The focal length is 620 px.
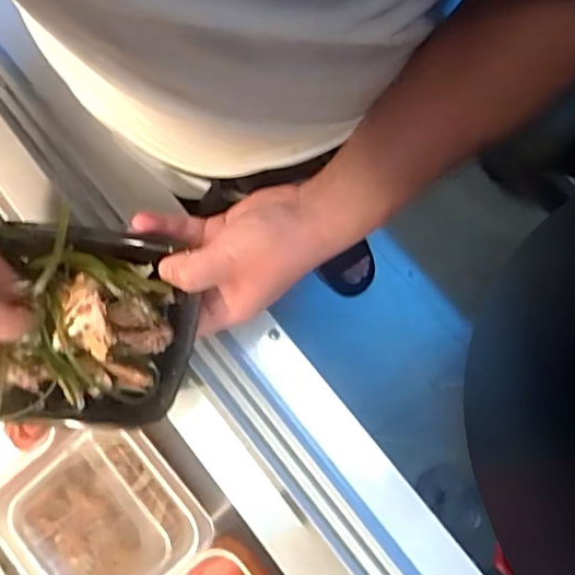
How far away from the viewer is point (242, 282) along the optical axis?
0.431 m

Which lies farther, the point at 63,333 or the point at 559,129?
the point at 559,129

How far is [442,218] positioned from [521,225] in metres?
0.228

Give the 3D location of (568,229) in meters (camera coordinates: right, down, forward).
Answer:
(0.612, -0.129, 1.400)

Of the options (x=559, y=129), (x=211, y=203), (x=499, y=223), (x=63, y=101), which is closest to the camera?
(x=211, y=203)

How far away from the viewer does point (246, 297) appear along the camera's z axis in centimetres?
44.0

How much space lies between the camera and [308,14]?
0.309 m

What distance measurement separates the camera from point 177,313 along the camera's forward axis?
1.458ft

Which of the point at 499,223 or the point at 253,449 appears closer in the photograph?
the point at 253,449

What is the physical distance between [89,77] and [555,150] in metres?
1.239

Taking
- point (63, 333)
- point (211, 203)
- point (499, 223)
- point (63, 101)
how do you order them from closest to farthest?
point (63, 333)
point (211, 203)
point (63, 101)
point (499, 223)

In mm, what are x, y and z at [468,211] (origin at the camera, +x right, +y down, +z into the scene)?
(460, -195, 1620)

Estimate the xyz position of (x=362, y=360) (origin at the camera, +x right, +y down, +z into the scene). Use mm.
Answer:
(165, 161, 1413)

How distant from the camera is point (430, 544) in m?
0.517

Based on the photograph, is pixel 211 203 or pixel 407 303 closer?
pixel 211 203

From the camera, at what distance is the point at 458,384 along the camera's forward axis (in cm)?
140.7

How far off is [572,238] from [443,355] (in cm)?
37.6

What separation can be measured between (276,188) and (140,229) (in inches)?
4.00

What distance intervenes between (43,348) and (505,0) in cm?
36.8

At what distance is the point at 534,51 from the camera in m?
0.354

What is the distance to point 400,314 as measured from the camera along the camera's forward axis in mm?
1470

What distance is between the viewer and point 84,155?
552 millimetres

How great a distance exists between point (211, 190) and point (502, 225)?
48.03 inches
